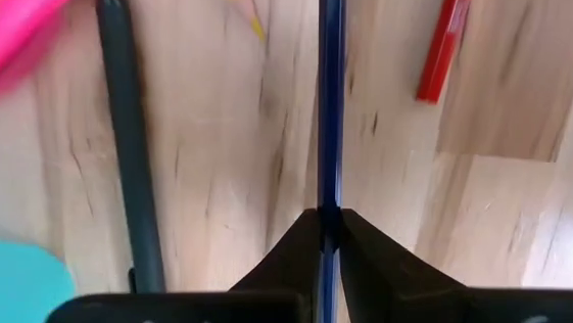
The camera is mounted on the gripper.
Tell me whether the spot at pixel (148, 60) is closer to the camera than the dark blue pencil seen at (327, 95).
Answer:
No
Is the spot at pixel (110, 244) or is the spot at pixel (407, 296) the farther one from the camera?
Answer:
The spot at pixel (110, 244)
What is the distance between the camera and the spot at pixel (21, 58) in centimetres? No need to be exact.
Answer:
Roughly 11 centimetres
Please tell me the depth of the spot at pixel (157, 167) as seen from the camera. Give it in centimetres. No need to be exact.
Answer:
Roughly 12 centimetres
Distance of the dark blue pencil seen at (327, 95) relative to the spot at pixel (379, 46) in centimetres? No need to be exact.
Answer:
Roughly 3 centimetres
